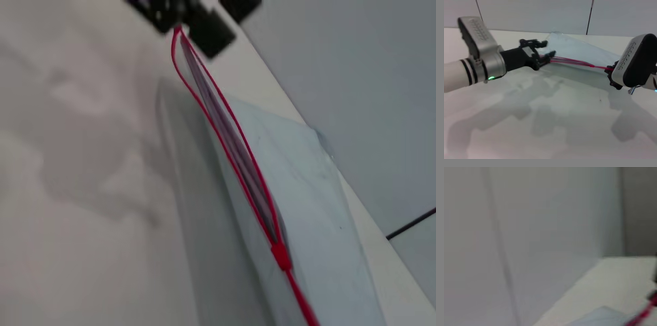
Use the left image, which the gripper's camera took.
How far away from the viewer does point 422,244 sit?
~0.393 m
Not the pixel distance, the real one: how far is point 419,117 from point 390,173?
~0.061 m
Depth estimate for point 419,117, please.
~0.368 m
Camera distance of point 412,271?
~0.404 m
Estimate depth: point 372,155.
~0.411 m
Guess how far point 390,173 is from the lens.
~0.402 m
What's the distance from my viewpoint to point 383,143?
~0.400 m
